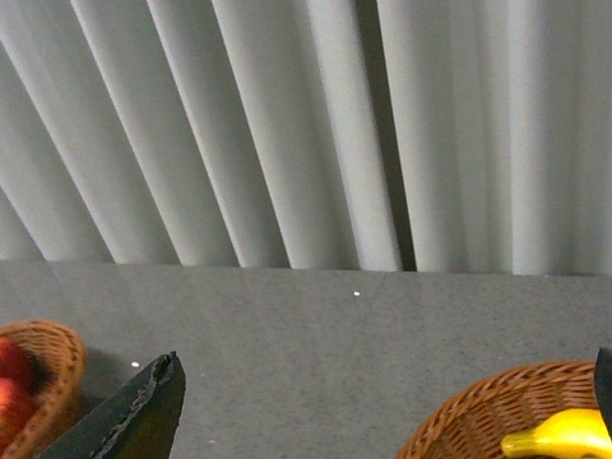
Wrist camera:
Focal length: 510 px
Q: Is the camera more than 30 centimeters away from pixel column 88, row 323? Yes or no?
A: yes
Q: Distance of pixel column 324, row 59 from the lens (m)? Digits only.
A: 0.538
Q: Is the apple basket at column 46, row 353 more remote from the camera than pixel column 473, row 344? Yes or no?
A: yes
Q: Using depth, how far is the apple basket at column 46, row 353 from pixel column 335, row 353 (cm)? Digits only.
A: 32.2
